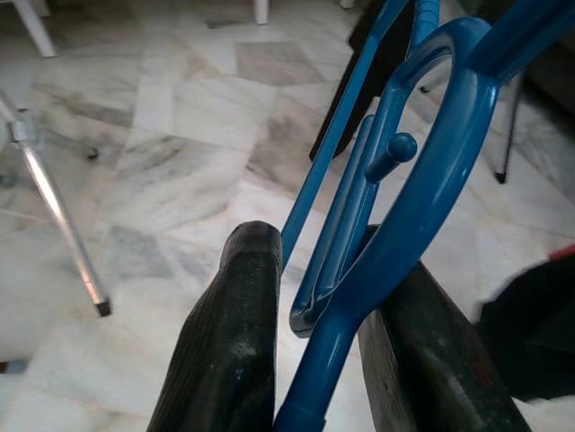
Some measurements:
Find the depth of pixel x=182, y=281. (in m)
0.778

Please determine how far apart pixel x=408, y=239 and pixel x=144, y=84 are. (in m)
1.202

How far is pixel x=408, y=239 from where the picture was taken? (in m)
0.059

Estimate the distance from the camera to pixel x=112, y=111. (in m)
1.021

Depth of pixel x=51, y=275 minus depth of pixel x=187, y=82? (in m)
-0.346

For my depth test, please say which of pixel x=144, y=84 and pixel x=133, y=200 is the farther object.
pixel x=144, y=84

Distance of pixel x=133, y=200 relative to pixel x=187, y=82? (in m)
0.450

